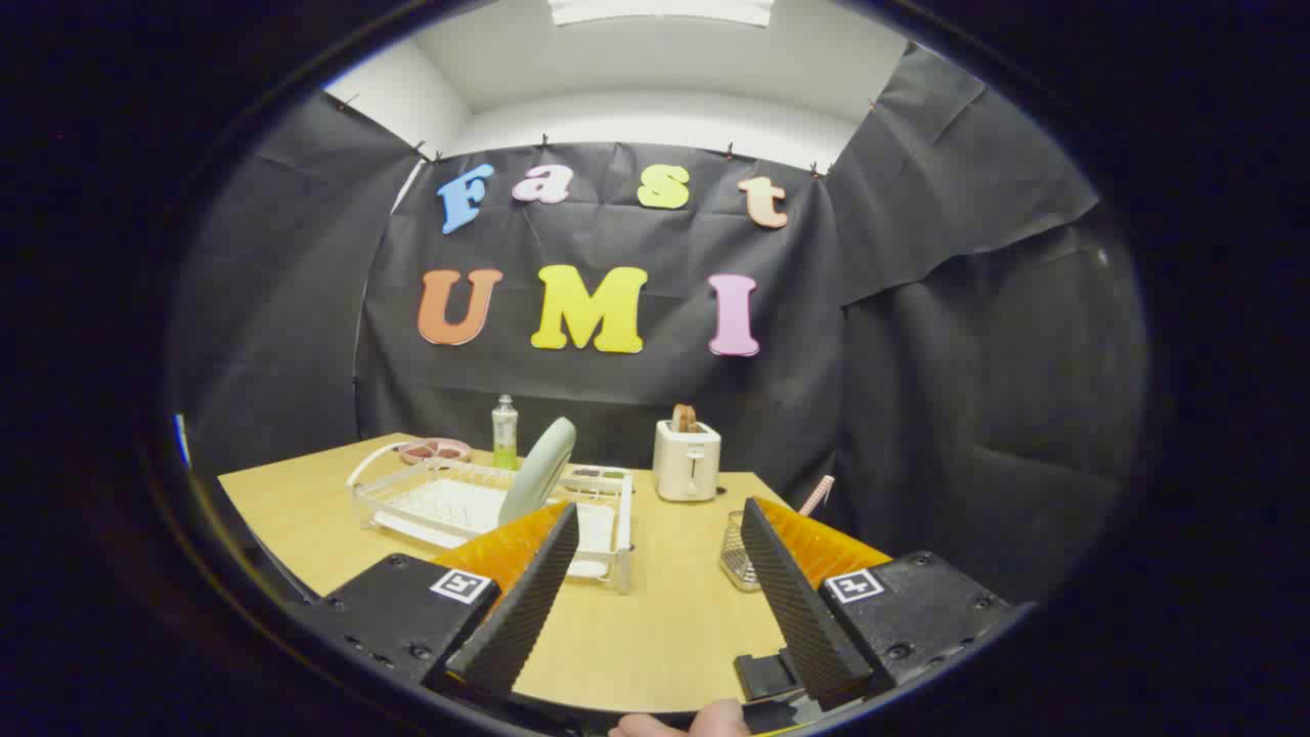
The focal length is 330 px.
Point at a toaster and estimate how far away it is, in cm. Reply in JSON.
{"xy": [687, 461], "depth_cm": 65.4}
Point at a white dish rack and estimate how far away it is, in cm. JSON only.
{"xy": [408, 502], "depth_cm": 39.1}
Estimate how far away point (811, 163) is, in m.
1.12
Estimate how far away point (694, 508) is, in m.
0.61
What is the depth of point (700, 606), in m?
0.27
